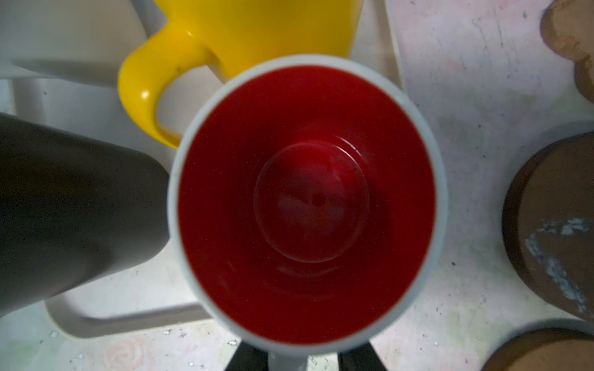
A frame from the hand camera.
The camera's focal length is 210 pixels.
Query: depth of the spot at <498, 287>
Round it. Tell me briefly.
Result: Looks like 14 centimeters.
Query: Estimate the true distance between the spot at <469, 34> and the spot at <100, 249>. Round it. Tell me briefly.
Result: Approximately 25 centimeters.
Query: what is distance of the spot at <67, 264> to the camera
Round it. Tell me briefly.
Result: 9 centimeters from the camera.
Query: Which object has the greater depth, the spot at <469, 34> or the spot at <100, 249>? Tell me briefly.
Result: I'd go with the spot at <469, 34>.
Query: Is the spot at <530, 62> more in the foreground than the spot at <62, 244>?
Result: no
